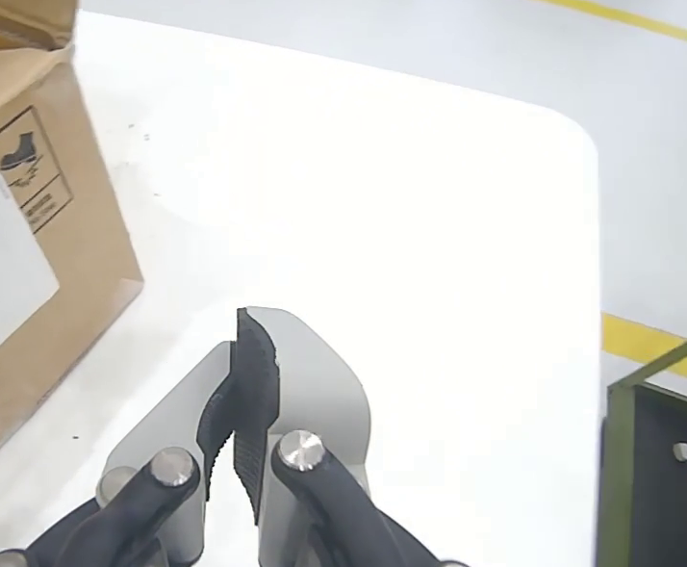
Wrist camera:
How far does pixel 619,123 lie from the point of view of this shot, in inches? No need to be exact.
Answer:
63 inches
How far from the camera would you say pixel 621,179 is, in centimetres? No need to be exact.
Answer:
145 centimetres
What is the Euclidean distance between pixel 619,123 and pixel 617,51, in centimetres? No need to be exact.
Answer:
40 centimetres
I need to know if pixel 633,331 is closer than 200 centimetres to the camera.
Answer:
yes
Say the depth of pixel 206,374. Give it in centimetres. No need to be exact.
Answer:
11 centimetres
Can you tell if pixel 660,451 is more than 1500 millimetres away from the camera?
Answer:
no
